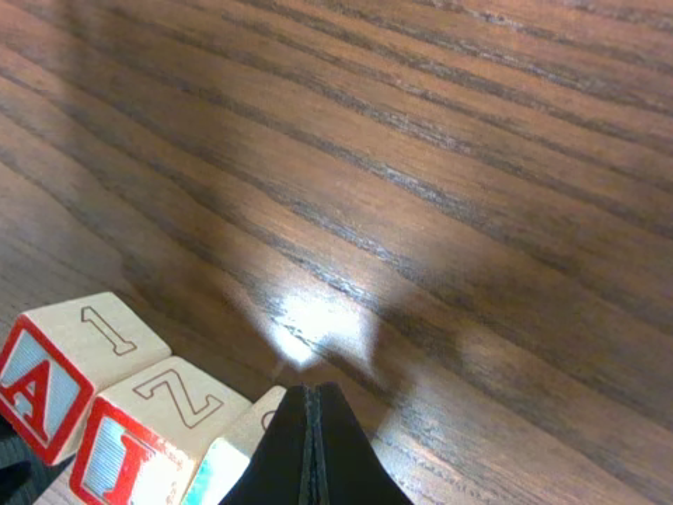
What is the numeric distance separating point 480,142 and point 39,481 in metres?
0.149

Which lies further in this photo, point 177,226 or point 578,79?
point 177,226

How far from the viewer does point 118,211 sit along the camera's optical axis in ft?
0.436

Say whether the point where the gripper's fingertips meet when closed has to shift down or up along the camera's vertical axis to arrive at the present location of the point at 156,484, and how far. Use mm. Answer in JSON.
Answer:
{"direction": "down", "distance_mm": 18}

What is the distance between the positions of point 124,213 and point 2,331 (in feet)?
0.235

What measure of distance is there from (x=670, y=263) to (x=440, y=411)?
0.058 m

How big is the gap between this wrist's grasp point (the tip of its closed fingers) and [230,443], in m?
0.018

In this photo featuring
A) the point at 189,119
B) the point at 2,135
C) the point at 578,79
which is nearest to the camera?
the point at 578,79

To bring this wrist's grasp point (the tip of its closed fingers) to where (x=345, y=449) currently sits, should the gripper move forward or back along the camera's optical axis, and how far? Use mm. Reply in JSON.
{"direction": "back", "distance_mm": 26}

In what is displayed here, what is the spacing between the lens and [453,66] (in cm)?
10.2

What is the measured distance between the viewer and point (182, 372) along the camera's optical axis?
0.407 ft

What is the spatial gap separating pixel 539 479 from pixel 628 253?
0.177 feet

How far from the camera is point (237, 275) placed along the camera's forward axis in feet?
0.404

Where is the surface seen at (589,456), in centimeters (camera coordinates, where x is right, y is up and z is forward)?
(5.5, -4.5, 10.2)

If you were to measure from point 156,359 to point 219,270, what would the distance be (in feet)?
0.103

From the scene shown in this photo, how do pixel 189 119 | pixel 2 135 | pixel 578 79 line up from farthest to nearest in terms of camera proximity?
1. pixel 2 135
2. pixel 189 119
3. pixel 578 79

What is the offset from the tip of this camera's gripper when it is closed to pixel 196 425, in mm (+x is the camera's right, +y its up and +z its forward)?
(-27, -7, 12)

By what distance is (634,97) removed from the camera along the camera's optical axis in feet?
0.306

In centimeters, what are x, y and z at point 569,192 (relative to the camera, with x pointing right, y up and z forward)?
(4.9, 1.3, 9.8)

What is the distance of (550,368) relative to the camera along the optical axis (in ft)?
0.337

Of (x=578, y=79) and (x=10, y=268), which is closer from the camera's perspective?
(x=578, y=79)

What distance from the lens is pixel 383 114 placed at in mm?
108

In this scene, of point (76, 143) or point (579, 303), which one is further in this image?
point (76, 143)

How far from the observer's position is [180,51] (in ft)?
0.399

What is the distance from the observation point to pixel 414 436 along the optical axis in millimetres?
113

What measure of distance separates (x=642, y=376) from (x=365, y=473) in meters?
0.069

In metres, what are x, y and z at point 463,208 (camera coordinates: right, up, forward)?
(0.028, 0.010, 0.105)
